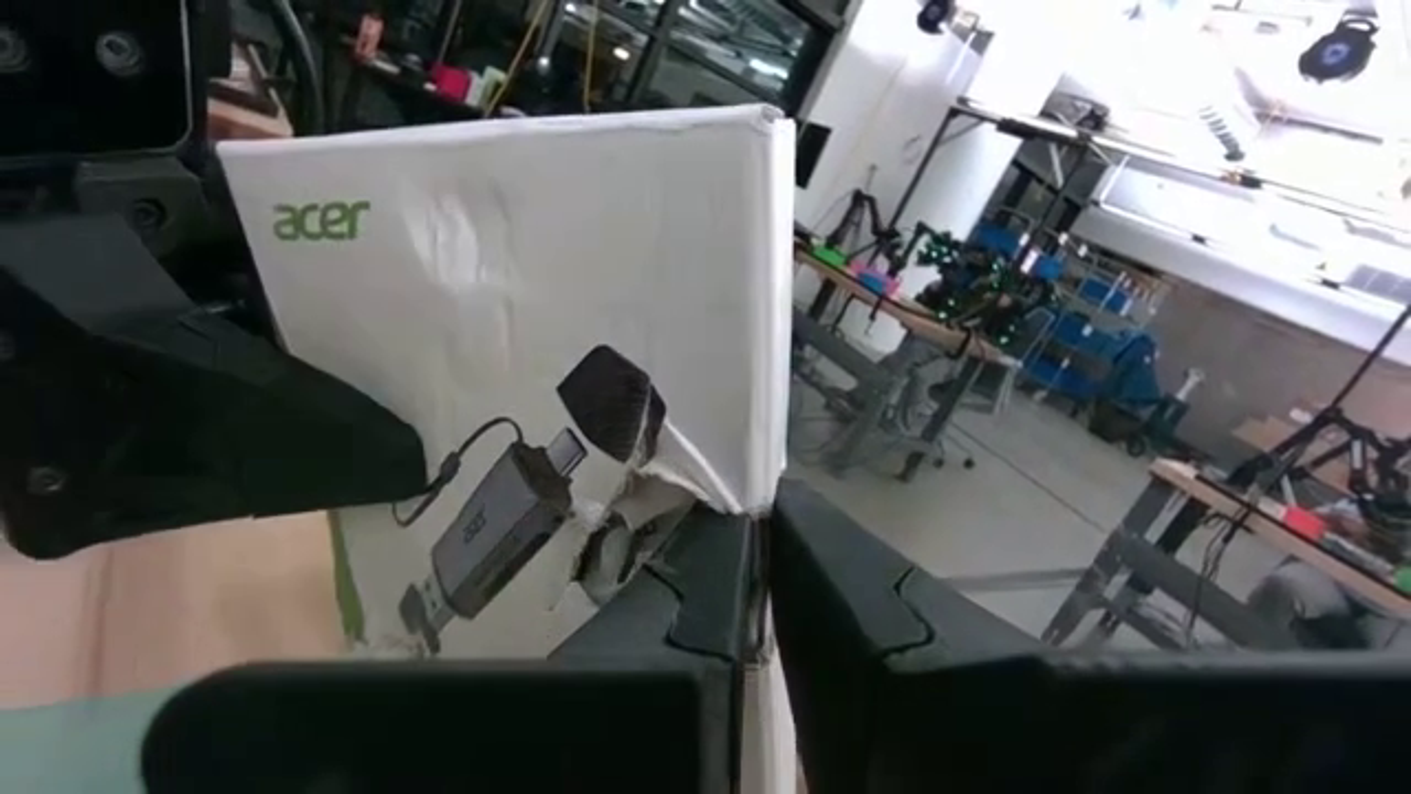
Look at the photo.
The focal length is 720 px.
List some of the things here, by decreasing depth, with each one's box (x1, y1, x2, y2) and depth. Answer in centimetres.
1. black headphones: [1299, 13, 1378, 82]; 407.7 cm
2. red object: [430, 64, 472, 101]; 343.9 cm
3. wooden table: [1043, 459, 1411, 651]; 256.1 cm
4. red object: [1283, 507, 1327, 543]; 238.7 cm

